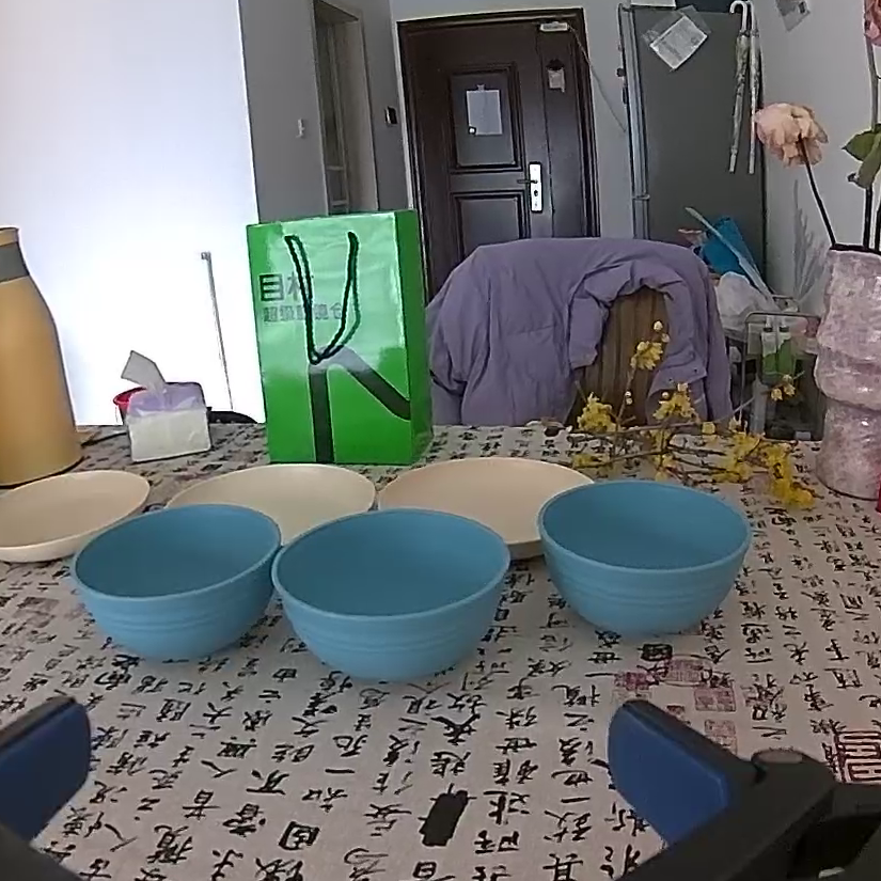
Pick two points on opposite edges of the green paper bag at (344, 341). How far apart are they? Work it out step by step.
Real span: about 19.0 cm
Endpoints: (259, 350), (425, 334)
Span in pixels = sqrt((425 - 259)^2 + (350 - 334)^2) = 167 px
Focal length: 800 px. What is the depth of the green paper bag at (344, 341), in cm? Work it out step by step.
Depth = focal length * real span / span in pixels = 800 * 19.0 / 167 = 91.0 cm
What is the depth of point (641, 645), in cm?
51.9
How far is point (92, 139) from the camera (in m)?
3.14
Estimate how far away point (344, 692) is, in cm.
51.0
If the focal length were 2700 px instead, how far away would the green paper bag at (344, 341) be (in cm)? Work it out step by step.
Depth = focal length * real span / span in pixels = 2700 * 19.0 / 167 = 307.2 cm
